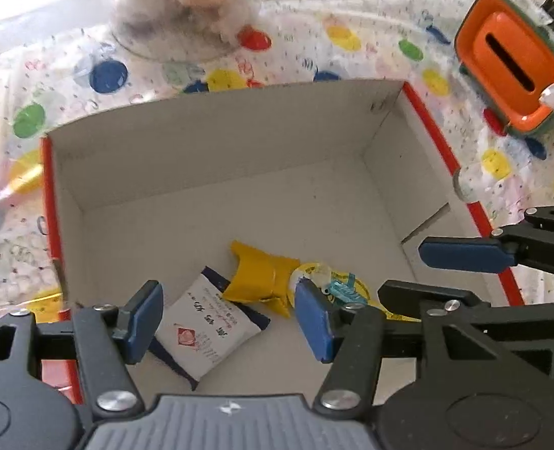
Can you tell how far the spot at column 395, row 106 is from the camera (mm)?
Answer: 301 mm
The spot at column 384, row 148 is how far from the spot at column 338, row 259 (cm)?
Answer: 11.0 cm
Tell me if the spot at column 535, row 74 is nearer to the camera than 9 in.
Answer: no
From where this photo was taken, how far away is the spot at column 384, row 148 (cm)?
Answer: 33.6 cm
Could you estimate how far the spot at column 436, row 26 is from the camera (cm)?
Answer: 53.1 cm
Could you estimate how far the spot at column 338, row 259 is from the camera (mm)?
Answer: 324 mm
